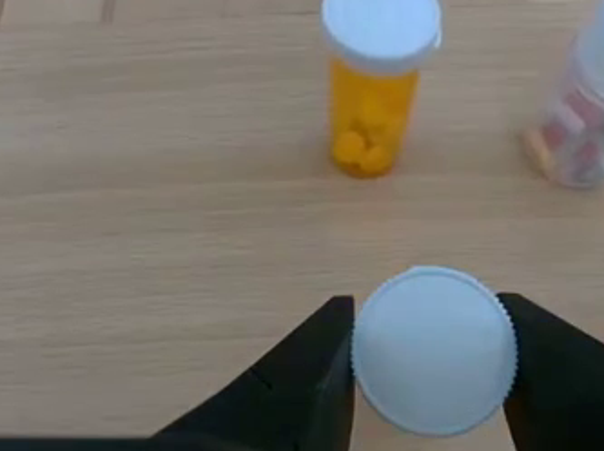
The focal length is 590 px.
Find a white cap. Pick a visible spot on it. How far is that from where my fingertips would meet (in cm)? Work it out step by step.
Where the fingertips would meet: pixel (423, 317), depth ≈ 10.9 cm
White cap: pixel (432, 341), depth ≈ 9.3 cm
Ahead = object depth − fingertip depth = 9.3 − 10.9 = -1.6 cm
Right of the fingertips ≈ 0.0 cm
Down from the fingertips ≈ 0.1 cm
Distance = √(ahead² + right² + down²) = √((-1.6)² + 0.0² + 0.1²) = 1.6 cm
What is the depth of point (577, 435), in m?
0.072
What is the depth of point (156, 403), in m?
0.152
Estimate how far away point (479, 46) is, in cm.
20.5
